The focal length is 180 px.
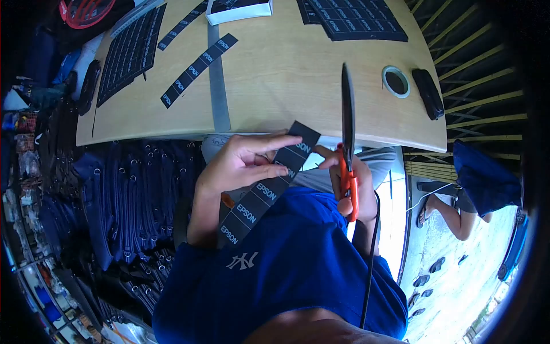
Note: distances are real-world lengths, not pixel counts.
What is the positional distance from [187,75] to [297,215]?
1.356 ft

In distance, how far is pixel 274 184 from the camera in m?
0.239

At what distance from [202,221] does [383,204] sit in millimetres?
1099

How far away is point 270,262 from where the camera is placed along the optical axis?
227mm

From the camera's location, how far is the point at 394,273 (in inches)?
37.62

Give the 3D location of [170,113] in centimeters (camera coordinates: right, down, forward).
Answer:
(-18.9, -11.9, 30.0)

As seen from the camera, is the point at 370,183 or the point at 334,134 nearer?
the point at 370,183

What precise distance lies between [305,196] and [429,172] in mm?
801

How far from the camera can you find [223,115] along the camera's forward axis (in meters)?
0.284

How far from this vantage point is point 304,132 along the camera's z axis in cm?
21.5

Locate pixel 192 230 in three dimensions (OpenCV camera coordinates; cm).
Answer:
(-14.1, 11.0, 30.9)

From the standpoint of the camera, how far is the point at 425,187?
2.790ft

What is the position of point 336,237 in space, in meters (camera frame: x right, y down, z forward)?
(0.141, 0.127, 0.312)

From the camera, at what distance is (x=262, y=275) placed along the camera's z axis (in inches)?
7.86

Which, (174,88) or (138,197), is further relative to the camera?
(138,197)

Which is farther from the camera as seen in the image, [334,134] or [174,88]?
[174,88]

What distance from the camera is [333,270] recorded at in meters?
0.213

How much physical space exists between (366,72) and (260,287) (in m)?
0.376

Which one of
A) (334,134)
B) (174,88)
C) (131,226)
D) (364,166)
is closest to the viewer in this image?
(364,166)

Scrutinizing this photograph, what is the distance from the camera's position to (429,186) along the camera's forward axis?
0.825 m

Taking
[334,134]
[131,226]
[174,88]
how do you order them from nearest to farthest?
[334,134] → [174,88] → [131,226]

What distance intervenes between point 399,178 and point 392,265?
2.254 ft

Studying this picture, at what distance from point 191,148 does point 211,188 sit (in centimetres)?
69.3
